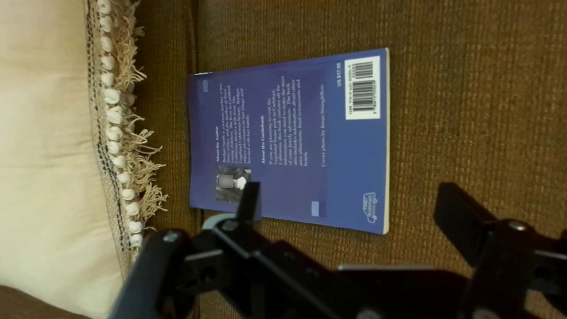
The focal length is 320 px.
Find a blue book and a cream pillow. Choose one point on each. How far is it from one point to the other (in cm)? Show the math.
Blue book: pixel (290, 118), depth ≈ 32.0 cm
Cream pillow: pixel (75, 174), depth ≈ 33.5 cm
Difference across the image ≈ 22.8 cm
Depth difference = 33.5 − 32.0 = 1.5 cm
Total distance = √(difference across the image² + depth difference²) = √(22.8² + 1.5²) = 22.8 cm
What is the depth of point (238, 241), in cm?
10.6
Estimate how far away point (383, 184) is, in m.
0.283
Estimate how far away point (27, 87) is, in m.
0.312
